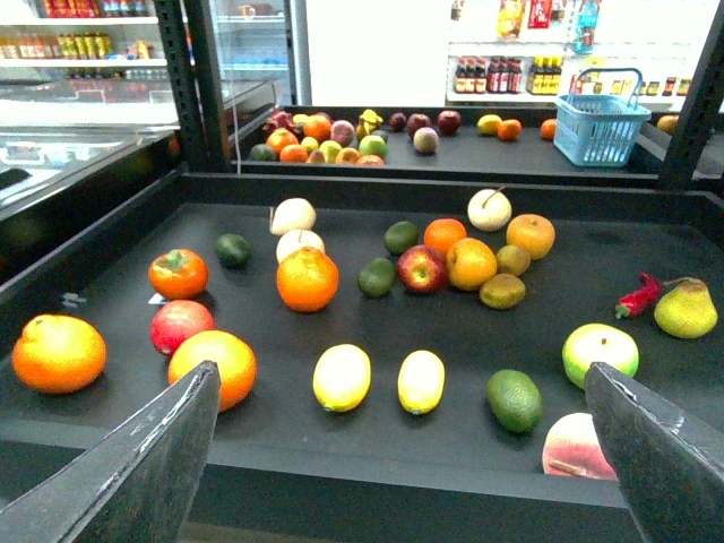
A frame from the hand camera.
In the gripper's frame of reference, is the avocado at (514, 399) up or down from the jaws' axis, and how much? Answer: 296 mm down.
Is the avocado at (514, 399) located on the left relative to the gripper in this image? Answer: No.
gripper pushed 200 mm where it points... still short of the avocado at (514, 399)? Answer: Yes.
